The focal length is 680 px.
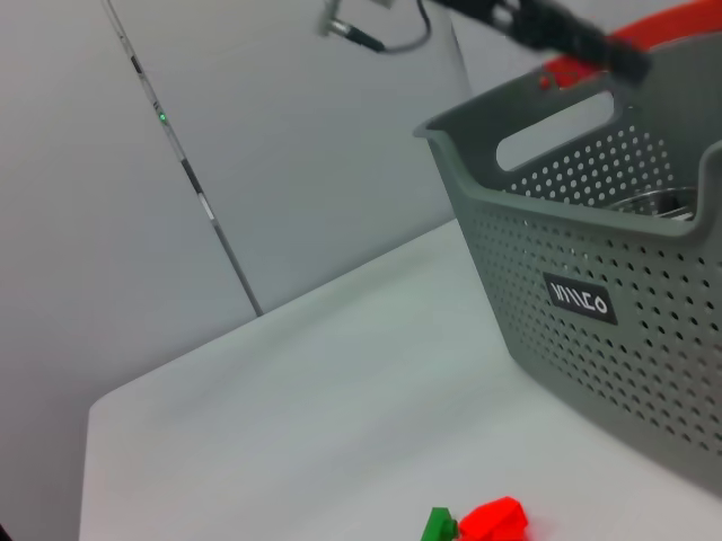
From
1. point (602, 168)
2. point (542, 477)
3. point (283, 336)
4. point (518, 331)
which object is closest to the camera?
point (542, 477)

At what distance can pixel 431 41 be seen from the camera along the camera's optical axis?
2.873 ft

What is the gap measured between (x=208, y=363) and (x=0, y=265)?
10.40 inches

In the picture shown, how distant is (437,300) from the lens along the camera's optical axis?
70.4 cm

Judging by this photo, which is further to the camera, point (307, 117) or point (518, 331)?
point (307, 117)

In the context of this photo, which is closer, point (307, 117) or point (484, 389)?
point (484, 389)

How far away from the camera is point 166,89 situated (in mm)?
797

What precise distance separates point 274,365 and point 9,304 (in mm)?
343

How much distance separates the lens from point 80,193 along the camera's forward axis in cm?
80.1

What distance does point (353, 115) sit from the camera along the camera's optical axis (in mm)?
871

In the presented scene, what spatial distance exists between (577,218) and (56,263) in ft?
2.236

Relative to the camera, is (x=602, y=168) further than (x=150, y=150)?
No

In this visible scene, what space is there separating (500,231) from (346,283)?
0.462m

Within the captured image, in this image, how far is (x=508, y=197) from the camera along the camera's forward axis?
1.244 ft

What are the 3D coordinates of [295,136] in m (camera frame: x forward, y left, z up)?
(0.856, 0.092, 0.172)

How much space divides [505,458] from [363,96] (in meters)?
0.558

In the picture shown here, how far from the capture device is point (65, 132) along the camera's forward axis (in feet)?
2.555

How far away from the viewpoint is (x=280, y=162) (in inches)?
33.84

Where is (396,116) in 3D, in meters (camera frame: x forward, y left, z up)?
(0.888, -0.036, 0.205)

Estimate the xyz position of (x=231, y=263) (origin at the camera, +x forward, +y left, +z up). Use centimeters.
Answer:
(87.7, 17.5, 1.4)

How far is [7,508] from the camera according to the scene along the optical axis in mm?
879

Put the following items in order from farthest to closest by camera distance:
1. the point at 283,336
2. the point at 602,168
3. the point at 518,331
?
the point at 283,336
the point at 602,168
the point at 518,331

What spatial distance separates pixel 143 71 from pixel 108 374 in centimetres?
37.6
